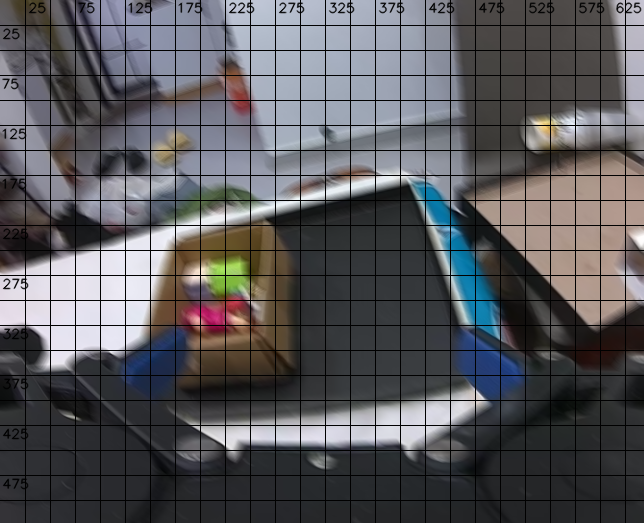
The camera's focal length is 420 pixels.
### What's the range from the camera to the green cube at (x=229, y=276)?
0.590 metres.

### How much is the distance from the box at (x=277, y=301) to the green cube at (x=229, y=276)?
0.110 metres.

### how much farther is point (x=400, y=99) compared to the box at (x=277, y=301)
1.097 metres.

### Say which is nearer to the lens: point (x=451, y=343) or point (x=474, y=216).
Point (x=451, y=343).

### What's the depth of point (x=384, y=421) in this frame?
0.435 metres.

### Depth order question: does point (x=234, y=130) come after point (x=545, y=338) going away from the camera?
Yes.

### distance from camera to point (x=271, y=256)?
0.543 metres.

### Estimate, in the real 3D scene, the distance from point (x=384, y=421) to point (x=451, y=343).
0.128 metres.

